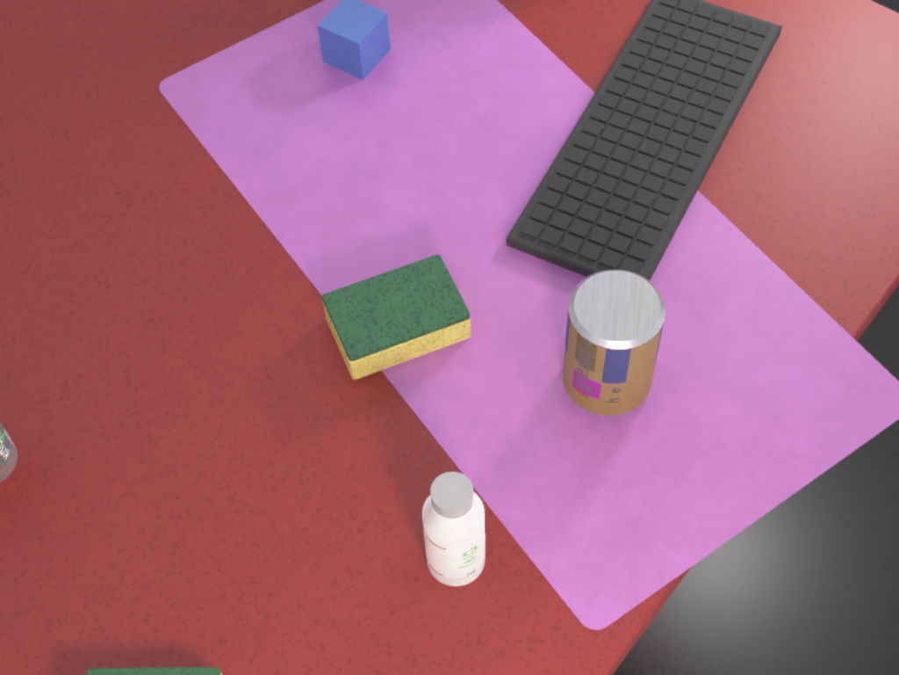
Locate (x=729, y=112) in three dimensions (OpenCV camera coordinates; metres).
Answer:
(0.265, -0.213, 1.219)

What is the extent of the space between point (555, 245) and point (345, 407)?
0.774 ft

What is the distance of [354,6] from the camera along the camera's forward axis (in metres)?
1.26

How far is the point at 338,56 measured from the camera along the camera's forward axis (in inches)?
49.91

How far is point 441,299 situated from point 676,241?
22.8 cm

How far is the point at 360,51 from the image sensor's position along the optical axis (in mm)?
1242

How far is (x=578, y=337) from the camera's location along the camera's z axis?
984mm

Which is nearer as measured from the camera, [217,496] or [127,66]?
[217,496]

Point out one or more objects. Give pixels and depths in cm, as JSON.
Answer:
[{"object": "can", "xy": [612, 341], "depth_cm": 97.0}, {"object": "sponge", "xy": [397, 316], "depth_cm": 107.7}]

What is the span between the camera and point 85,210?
3.921ft

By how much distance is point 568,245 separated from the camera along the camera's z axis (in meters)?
1.14

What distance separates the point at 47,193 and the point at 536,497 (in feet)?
1.80

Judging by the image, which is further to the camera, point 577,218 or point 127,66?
point 127,66

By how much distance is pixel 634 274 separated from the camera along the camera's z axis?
1002 millimetres

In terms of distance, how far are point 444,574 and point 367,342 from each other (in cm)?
20.8

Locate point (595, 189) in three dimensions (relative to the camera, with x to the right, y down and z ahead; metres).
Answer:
(0.132, -0.134, 1.169)

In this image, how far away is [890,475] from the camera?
74.97 inches
